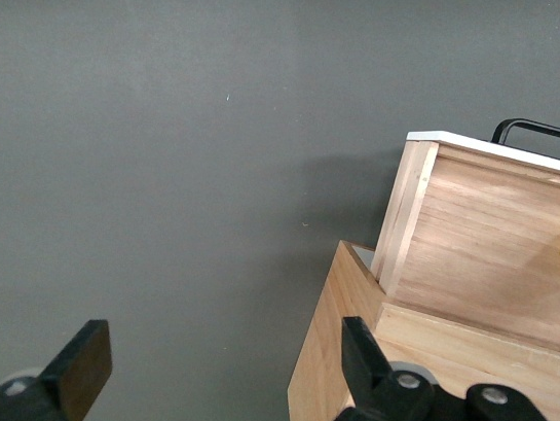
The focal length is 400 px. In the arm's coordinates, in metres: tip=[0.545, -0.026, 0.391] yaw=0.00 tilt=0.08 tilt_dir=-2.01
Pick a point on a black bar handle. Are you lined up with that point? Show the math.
Black bar handle: at (507, 125)
Spot straight below the gripper: (255, 192)
Error right in the picture ≈ 0.256 m
Error up in the picture ≈ 0.088 m
Picture right, in the arm's axes = (cos(yaw), sin(yaw)) = (cos(0.00), sin(0.00)) = (1.000, 0.000)
Picture up, in the arm's axes = (-sin(yaw), cos(yaw)) = (0.000, 1.000)
Move = error right × picture right + error up × picture up = 0.256 × (1.000, 0.000) + 0.088 × (0.000, 1.000) = (0.256, 0.088) m
Goal = tip + move = (0.545, -0.026) + (0.256, 0.088) = (0.801, 0.062) m
Length of the move = √(0.256² + 0.088²) = 0.271 m
Lined up (within 0.02 m)? 0.271 ≥ 0.02, so no
